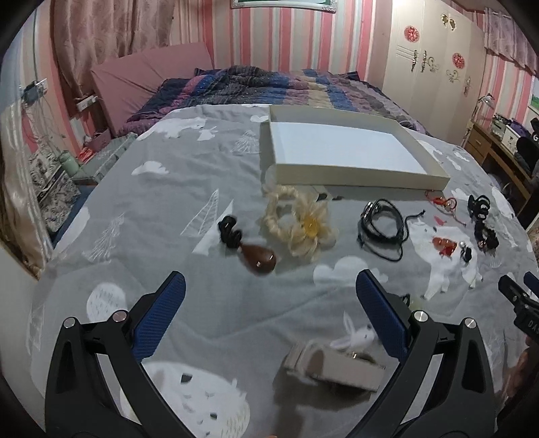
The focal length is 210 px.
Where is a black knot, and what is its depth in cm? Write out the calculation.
Pixel: (231, 238)
Opposite edges: (227, 216), (233, 248)
Span in the image = √((233 - 227)² + (248 - 216)²) = 33 px
Physical span ≈ 3.3 cm
Depth = focal length × physical span / span in the image = 210 × 3.3 / 33 = 21.0 cm
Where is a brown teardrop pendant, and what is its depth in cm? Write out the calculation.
Pixel: (261, 259)
Opposite edges: (242, 254), (275, 264)
Span in the image = √((275 - 242)² + (264 - 254)²) = 34 px
Physical span ≈ 3.4 cm
Depth = focal length × physical span / span in the image = 210 × 3.4 / 34 = 21.0 cm
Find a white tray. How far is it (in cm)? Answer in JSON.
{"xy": [320, 146], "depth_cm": 35.4}
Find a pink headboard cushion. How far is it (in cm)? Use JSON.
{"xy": [124, 83], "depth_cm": 102.1}
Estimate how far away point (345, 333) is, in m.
0.152
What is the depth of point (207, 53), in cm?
213.8
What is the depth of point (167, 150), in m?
0.341
